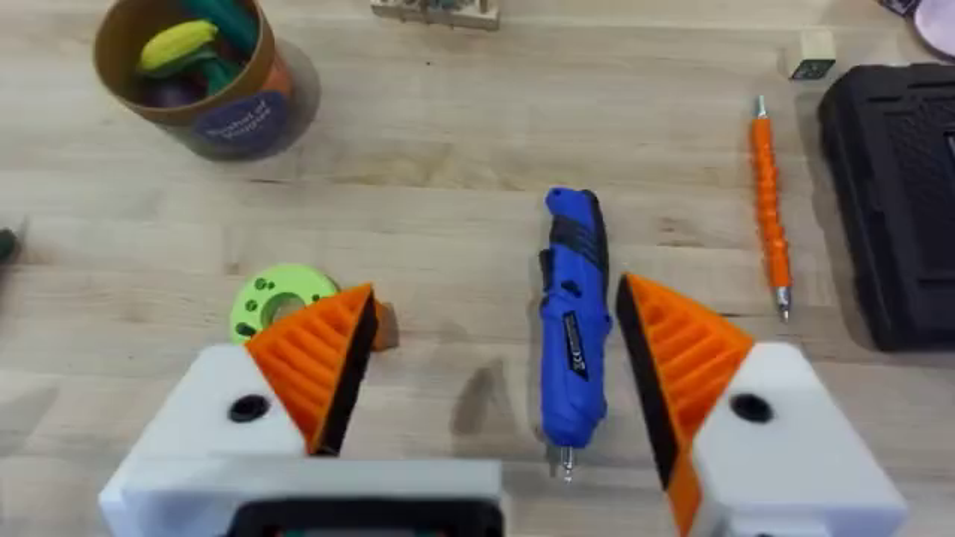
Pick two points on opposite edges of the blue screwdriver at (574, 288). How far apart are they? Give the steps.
Physical span ~ 20.0 cm
Edges: (574, 190), (576, 448)
Apparent span = sqrt((576 - 574)**2 + (448 - 190)**2) = 258 px
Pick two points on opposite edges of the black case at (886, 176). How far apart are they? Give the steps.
Physical span ~ 23.0 cm
Edges: (886, 66), (886, 349)
Apparent span = 349 - 66 = 283 px
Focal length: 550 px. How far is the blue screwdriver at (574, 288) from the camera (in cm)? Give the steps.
Distance from the camera = focal length * physical span / apparent span = 550 * 20.0 / 258 = 42.6 cm
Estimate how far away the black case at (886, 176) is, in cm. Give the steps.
Distance from the camera = focal length * physical span / apparent span = 550 * 23.0 / 283 = 44.7 cm
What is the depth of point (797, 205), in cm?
47.6
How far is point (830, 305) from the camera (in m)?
0.447
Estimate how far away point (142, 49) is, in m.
0.468
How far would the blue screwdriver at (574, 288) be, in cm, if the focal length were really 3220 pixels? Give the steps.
Distance from the camera = focal length * physical span / apparent span = 3220 * 20.0 / 258 = 249.6 cm
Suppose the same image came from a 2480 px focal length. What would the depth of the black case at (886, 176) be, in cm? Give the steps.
Distance from the camera = focal length * physical span / apparent span = 2480 * 23.0 / 283 = 201.6 cm
